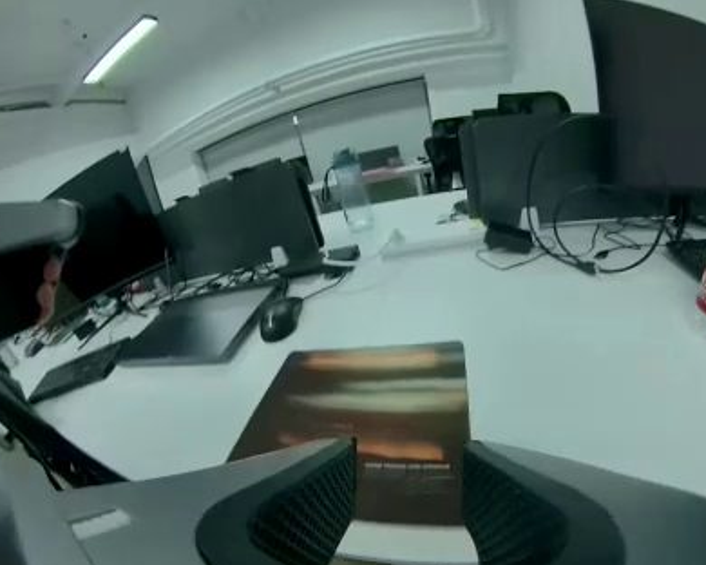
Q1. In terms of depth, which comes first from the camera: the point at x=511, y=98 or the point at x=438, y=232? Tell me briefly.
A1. The point at x=438, y=232, by the look of it.

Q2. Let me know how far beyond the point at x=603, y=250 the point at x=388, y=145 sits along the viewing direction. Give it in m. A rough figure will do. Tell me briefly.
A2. Something like 3.11 m.

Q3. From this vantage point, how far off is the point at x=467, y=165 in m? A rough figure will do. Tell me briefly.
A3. Looks like 0.53 m.

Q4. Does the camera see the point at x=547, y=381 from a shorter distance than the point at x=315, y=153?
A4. yes

